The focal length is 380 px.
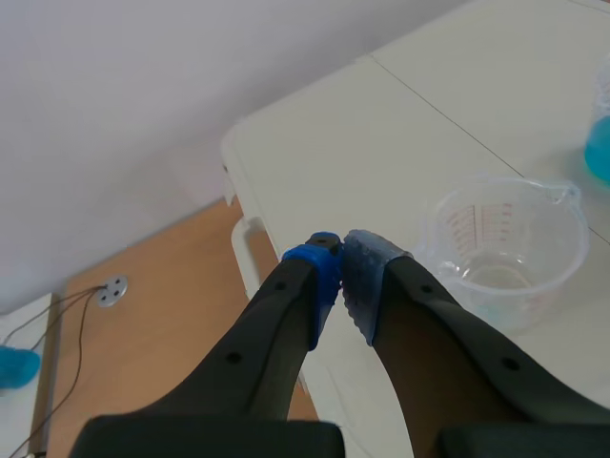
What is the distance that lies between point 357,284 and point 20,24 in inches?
26.05

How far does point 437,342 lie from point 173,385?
1.984ft

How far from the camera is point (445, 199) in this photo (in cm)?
27.4

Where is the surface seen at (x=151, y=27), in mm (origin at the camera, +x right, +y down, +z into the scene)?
(-243, -324, 575)

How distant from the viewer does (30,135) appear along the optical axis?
613 mm

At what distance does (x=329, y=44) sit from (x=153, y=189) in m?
0.447

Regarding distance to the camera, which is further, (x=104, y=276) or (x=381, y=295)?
(x=104, y=276)

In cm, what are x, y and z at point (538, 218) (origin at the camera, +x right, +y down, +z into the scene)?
(16.3, -1.2, 26.2)

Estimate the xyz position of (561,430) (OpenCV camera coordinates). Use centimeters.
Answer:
(2.7, 2.1, 4.0)

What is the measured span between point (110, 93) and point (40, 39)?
0.109m

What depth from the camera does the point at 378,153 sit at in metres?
0.447

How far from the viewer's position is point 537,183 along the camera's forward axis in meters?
0.252

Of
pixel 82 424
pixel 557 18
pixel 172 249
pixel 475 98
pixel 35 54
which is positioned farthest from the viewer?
pixel 172 249

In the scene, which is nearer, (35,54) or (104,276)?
(35,54)

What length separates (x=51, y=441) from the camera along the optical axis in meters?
0.594

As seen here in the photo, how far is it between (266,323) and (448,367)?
33 millimetres

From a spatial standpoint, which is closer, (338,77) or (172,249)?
(338,77)

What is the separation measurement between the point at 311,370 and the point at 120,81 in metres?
0.565

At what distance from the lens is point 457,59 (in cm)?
50.6

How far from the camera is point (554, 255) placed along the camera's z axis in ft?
0.828

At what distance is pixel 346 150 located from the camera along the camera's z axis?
468 mm

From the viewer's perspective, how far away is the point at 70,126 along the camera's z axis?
24.63 inches

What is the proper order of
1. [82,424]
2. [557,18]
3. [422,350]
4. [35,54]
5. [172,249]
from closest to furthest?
[422,350], [557,18], [35,54], [82,424], [172,249]
